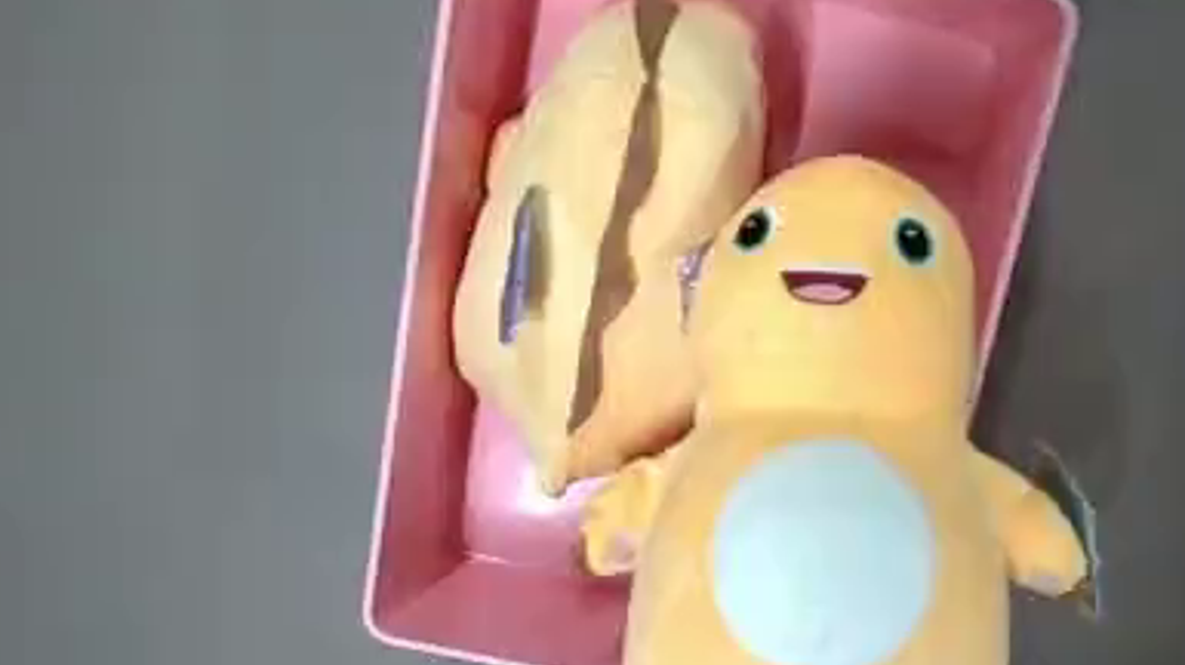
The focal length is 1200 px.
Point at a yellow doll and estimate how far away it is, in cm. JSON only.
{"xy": [826, 546], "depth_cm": 40.8}
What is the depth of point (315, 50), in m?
0.56
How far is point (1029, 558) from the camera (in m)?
0.46
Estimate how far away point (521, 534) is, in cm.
62.1
